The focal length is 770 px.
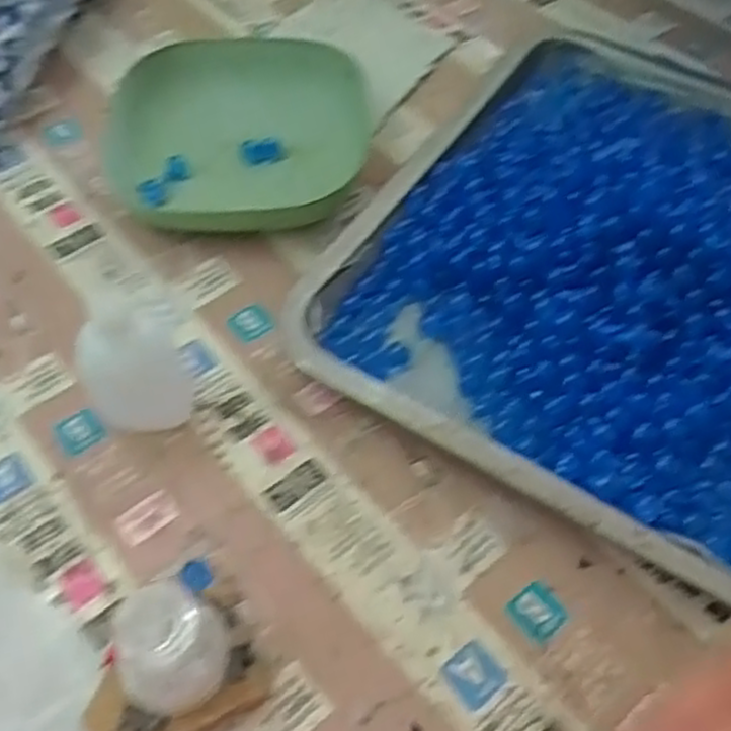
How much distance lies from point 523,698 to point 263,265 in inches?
9.53

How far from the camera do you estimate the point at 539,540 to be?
32.6 cm

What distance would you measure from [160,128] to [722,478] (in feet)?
1.133

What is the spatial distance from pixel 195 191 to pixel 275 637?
248 mm

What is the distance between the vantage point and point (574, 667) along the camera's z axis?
11.71 inches

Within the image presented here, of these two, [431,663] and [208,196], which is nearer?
[431,663]

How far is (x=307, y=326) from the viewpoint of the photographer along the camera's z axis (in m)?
0.361

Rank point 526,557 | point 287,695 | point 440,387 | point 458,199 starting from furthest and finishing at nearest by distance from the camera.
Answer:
point 458,199 > point 440,387 > point 526,557 > point 287,695

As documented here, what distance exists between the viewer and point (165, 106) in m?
0.447

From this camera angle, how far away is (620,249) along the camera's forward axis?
1.244 feet

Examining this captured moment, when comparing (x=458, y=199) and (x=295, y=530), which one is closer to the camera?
(x=295, y=530)

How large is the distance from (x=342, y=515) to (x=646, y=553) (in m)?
0.123

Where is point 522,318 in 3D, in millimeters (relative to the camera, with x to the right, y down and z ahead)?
(75, -23, 370)

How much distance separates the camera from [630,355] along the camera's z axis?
353 mm

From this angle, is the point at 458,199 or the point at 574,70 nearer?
the point at 458,199

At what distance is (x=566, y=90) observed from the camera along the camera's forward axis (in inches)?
18.88

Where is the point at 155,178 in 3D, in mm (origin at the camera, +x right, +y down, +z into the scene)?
(-117, -104, 431)

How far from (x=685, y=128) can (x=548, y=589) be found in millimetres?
293

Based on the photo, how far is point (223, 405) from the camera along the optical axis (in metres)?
0.360

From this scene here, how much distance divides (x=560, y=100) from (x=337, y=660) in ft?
1.152

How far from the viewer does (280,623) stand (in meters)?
0.304

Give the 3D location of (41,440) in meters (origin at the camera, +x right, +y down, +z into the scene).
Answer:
(-0.146, 0.034, 0.347)

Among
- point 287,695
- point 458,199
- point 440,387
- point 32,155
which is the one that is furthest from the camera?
point 32,155
